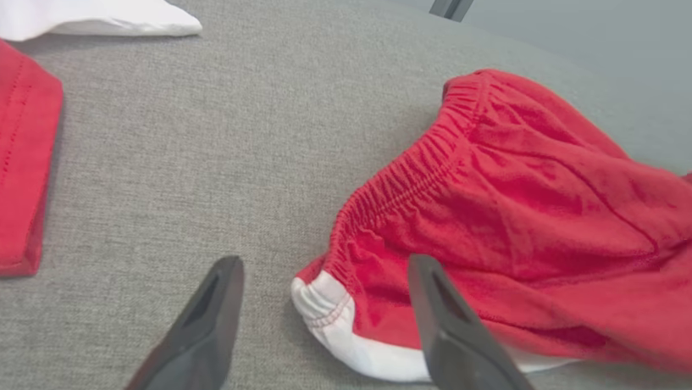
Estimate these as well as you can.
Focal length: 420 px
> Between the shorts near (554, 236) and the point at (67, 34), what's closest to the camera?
The shorts near (554, 236) is nearer.
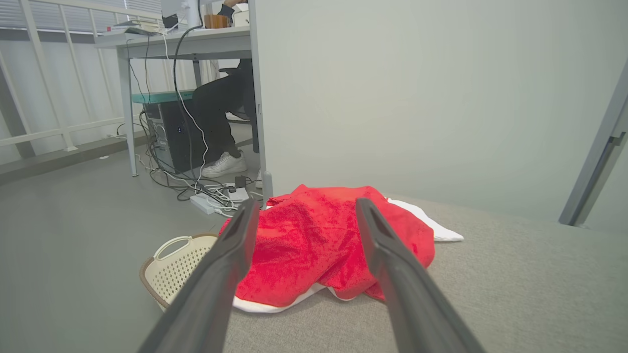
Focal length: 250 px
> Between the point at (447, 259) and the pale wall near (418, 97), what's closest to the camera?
The point at (447, 259) is nearer.
